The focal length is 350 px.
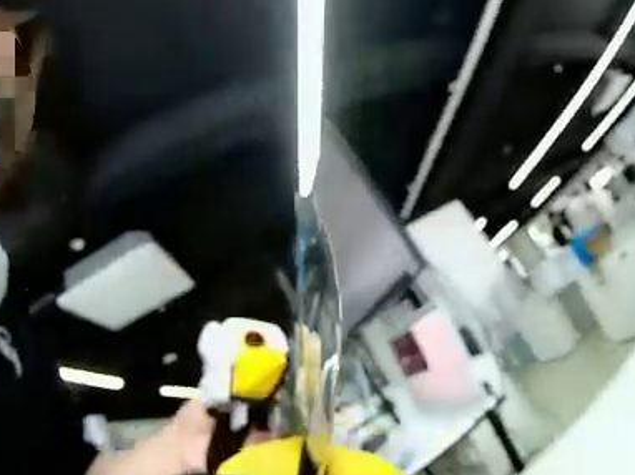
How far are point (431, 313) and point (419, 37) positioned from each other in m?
2.640

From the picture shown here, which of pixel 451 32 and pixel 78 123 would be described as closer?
pixel 78 123

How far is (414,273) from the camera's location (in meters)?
0.592

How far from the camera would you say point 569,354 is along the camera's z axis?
2866 mm

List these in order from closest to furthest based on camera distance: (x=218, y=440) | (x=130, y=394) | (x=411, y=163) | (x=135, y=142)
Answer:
1. (x=218, y=440)
2. (x=135, y=142)
3. (x=411, y=163)
4. (x=130, y=394)

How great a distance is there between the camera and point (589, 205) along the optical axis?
3561 millimetres

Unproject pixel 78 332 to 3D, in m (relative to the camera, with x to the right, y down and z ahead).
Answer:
(-2.759, 1.015, 3.292)

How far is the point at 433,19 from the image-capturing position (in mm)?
2396

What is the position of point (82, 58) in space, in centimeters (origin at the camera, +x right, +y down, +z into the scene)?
(-130.9, -106.7, 149.1)

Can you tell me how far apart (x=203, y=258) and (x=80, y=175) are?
1.671 meters

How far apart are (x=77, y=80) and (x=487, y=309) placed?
4636mm

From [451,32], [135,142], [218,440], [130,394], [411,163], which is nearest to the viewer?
[218,440]

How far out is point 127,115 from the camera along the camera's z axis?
1.951 metres

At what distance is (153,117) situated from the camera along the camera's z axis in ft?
6.811

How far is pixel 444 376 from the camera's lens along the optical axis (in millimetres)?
729

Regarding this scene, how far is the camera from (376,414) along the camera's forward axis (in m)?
1.361

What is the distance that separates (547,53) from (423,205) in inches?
110.62

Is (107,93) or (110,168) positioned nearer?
(107,93)

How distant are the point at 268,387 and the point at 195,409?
5.39 inches

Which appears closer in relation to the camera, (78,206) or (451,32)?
(78,206)

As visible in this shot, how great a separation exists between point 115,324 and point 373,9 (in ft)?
11.078

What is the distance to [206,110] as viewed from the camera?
7.386ft

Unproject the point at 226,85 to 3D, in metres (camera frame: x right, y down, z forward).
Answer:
(-0.597, -1.036, 2.172)
